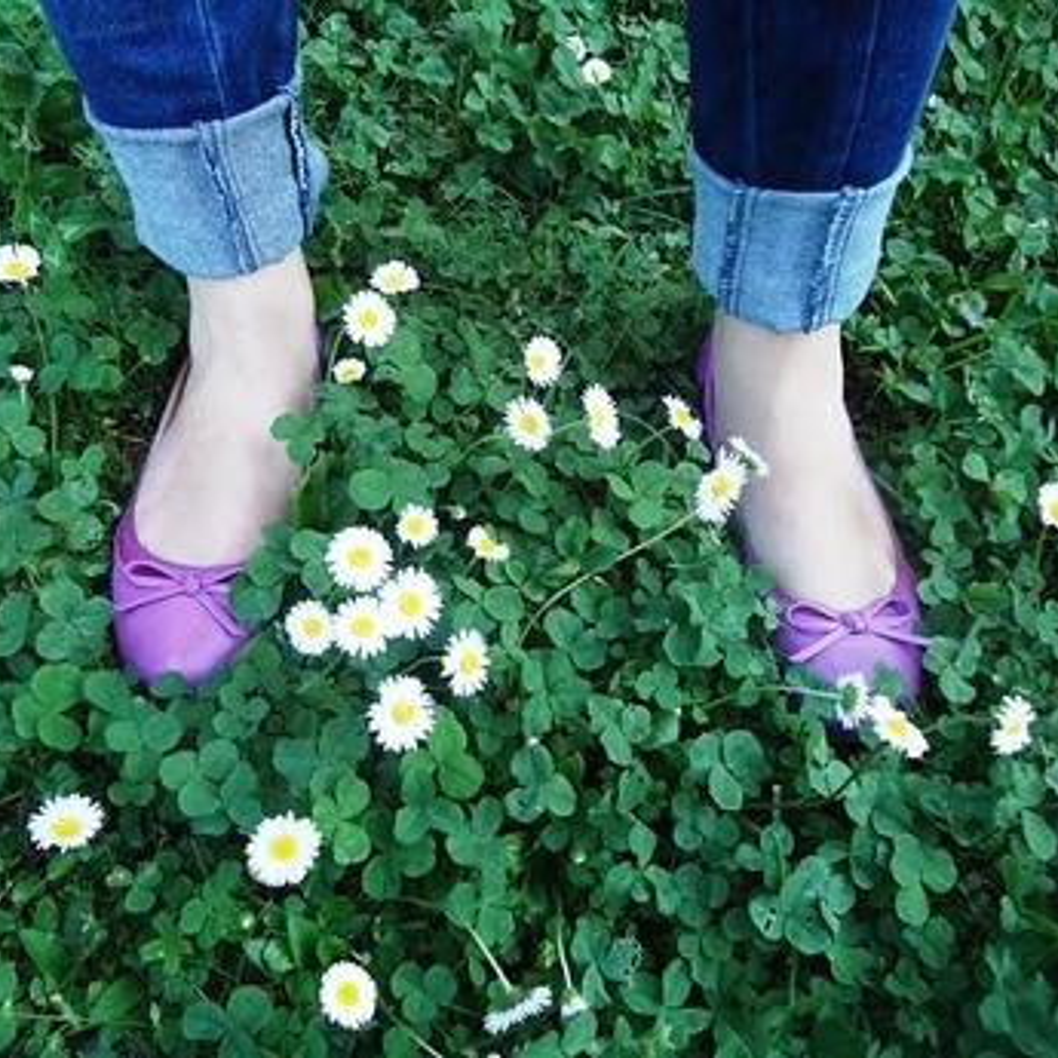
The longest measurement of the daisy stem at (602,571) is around 0.12 metres.
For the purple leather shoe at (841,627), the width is 0.09 metres.
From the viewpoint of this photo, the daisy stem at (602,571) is 1.35 metres away.
